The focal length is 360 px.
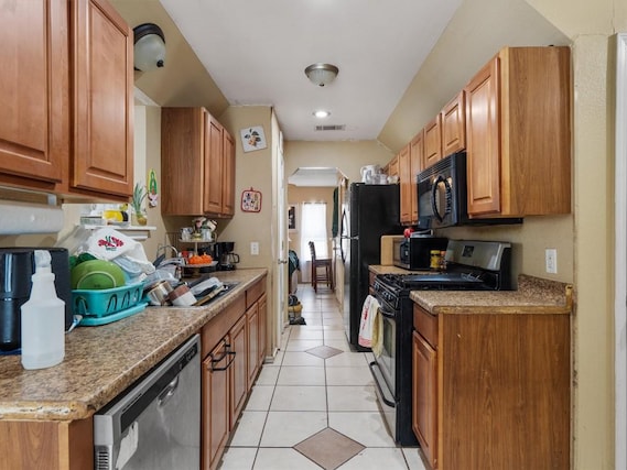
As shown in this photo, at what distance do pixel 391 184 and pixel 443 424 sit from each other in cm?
252

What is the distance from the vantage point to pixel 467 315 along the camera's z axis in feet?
5.21

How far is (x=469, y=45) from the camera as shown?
2117 mm

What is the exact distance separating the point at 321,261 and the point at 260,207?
436 centimetres

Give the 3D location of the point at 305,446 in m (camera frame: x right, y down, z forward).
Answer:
(-0.04, 1.21, 2.04)

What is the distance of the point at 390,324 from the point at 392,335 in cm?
8

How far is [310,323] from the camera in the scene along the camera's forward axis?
477 cm

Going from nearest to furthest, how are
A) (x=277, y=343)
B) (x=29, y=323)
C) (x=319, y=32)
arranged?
(x=29, y=323)
(x=319, y=32)
(x=277, y=343)

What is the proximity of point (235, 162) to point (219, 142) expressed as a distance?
0.43 metres

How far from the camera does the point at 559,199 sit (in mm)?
1629

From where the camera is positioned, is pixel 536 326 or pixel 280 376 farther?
pixel 280 376

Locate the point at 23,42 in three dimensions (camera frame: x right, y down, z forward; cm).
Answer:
(-77, -51, 95)

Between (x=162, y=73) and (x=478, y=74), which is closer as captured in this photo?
(x=478, y=74)

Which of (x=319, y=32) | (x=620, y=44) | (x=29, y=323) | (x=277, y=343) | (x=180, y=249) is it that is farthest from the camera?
(x=277, y=343)

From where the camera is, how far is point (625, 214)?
1.51 meters

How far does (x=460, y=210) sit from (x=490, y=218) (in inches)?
7.3

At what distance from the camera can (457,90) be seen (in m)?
2.60

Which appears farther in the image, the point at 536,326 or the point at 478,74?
the point at 478,74

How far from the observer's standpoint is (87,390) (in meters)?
0.76

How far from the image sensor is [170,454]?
3.73 ft

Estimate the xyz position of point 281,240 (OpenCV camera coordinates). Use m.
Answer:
(-0.37, 0.06, 4.09)

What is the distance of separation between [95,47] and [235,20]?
1.08 meters

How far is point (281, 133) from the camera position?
428 centimetres
